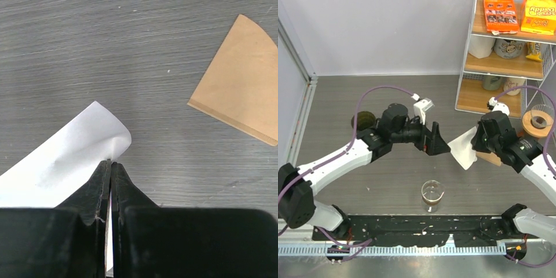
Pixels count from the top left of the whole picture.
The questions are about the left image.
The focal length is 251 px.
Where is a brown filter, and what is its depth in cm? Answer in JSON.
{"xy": [248, 81], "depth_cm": 29.4}
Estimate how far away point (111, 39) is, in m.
0.336
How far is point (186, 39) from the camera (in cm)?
30.9
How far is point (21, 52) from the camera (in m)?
0.375
